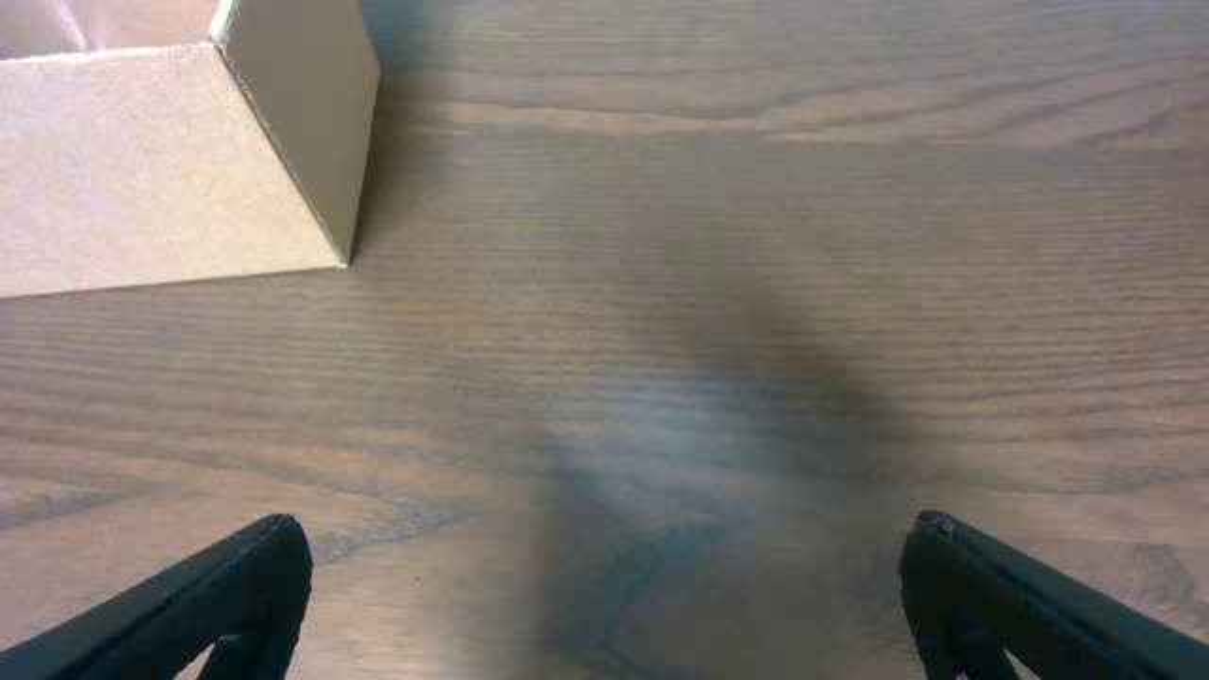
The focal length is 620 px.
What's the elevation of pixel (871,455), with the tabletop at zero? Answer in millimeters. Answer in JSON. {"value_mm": 0}
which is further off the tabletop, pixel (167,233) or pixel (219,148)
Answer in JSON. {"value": "pixel (219,148)"}
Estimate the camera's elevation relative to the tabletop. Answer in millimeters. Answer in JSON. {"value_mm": 192}
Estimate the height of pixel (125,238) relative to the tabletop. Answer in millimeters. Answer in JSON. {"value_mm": 29}
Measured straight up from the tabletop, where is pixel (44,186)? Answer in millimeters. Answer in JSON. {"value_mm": 56}
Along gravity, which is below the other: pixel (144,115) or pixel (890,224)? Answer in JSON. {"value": "pixel (890,224)"}
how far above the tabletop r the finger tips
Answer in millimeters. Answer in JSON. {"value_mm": 93}
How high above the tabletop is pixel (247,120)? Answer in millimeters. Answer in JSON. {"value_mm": 73}
